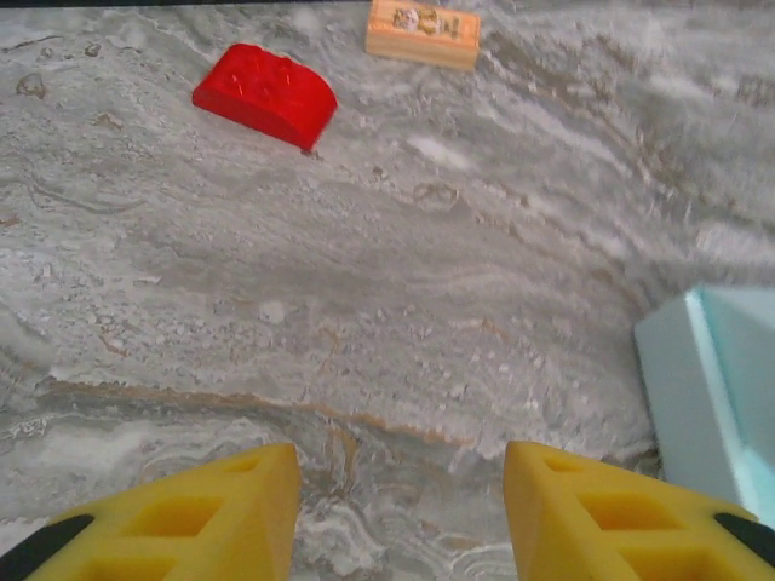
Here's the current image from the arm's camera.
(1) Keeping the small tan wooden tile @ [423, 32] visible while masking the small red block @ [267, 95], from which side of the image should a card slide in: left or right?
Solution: left
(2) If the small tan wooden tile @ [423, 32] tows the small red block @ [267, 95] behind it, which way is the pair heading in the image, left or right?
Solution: right
